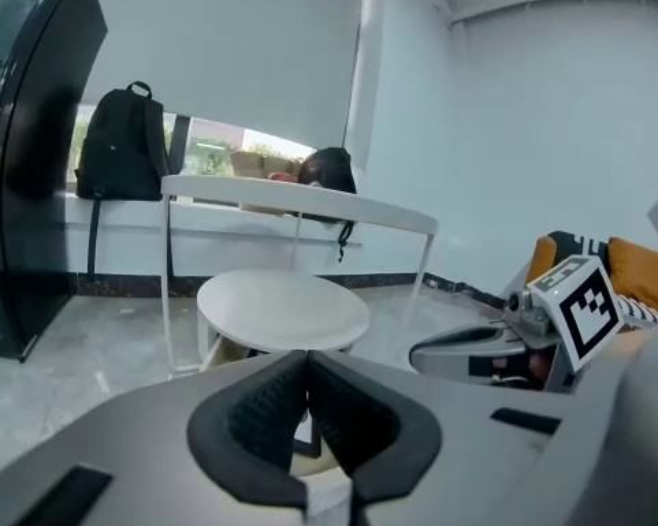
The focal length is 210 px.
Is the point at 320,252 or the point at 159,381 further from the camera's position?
the point at 320,252

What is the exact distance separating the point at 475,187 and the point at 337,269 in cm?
142.6

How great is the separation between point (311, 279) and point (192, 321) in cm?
46.4

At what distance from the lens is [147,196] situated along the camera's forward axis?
57.4 centimetres

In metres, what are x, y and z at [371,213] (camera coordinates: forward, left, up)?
(0.222, -0.047, 0.053)

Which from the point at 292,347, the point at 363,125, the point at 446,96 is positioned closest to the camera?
the point at 292,347

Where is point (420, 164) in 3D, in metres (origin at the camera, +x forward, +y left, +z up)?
(1.375, -0.684, 0.709)

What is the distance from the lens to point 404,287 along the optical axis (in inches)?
64.05

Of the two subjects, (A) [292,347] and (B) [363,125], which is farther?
(B) [363,125]

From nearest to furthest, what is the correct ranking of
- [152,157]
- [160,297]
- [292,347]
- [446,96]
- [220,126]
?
1. [292,347]
2. [152,157]
3. [160,297]
4. [220,126]
5. [446,96]

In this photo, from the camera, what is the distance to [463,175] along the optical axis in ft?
5.26

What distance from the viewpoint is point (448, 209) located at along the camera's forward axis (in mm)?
1740

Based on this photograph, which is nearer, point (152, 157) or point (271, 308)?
point (271, 308)

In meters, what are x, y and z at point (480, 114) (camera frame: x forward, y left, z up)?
(1.386, -1.396, 1.291)

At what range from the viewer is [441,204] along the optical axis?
167.0 cm

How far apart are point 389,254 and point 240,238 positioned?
3.366 feet

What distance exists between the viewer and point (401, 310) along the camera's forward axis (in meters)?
1.15

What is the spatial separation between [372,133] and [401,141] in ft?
0.88

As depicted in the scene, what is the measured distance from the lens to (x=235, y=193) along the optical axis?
19.5 cm

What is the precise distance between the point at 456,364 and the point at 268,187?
9.33 inches

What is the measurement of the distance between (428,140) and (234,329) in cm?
173.8

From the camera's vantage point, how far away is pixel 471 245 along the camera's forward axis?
1615 mm

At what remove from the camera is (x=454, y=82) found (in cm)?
143.4
